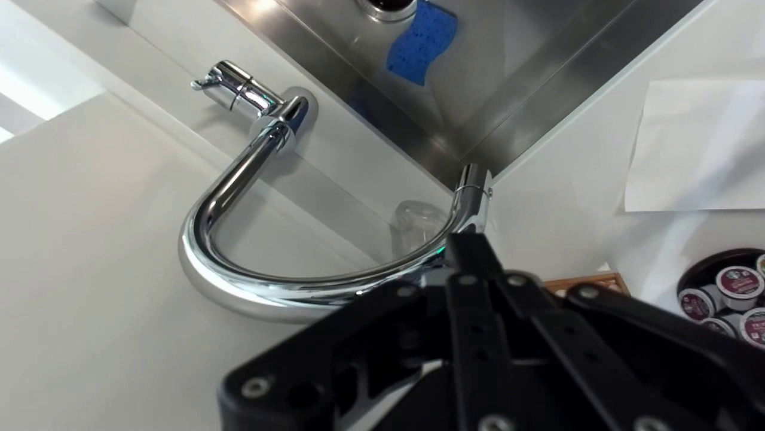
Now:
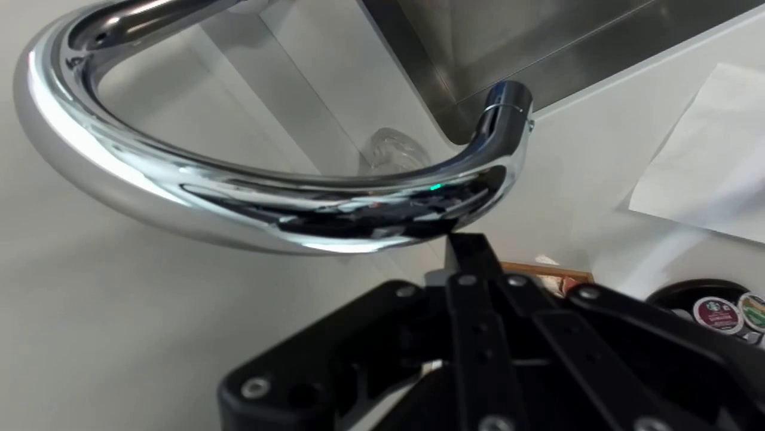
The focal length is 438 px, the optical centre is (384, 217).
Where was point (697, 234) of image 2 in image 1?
[697, 215]
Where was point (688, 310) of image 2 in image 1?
[714, 283]
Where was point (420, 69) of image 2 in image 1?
[420, 144]
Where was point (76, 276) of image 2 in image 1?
[217, 371]
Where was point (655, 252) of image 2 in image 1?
[667, 241]
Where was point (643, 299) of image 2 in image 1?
[675, 284]
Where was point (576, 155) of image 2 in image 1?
[565, 180]
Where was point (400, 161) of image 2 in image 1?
[421, 224]
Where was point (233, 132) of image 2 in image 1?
[291, 240]
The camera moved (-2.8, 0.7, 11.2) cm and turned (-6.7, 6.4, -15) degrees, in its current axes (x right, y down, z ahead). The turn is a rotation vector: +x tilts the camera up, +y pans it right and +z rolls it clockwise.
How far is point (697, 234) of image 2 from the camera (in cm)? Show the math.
Match in image 1: (697, 215)
Lens distortion: small
With the camera's turn undone = (697, 215) rotated by (6.7, -6.4, 15) degrees = (625, 236)
Shift in x = 625 - 697 = -72 px
Pixels from centre = 625 - 384 = 241 px
Depth = (focal length * move right - pixels from centre * move ahead) / shift = (438 * (-2.8) - 241 * 11.2) / (-72) = (-1226.4 - 2699.2) / (-72) = -3925.6 / (-72) = 54.5 cm
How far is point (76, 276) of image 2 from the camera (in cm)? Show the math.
Match in image 1: (217, 371)
Lens distortion: small
With the camera's turn undone = (217, 371) rotated by (6.7, -6.4, 15) degrees = (135, 267)
Shift in x = 135 - 76 = 59 px
Pixels from centre = 135 - 384 = -249 px
Depth = (focal length * move right - pixels from centre * move ahead) / shift = (438 * (-2.8) - (-249) * 11.2) / 59 = (-1226.4 - (-2788.8)) / 59 = 1562.4 / 59 = 26.5 cm
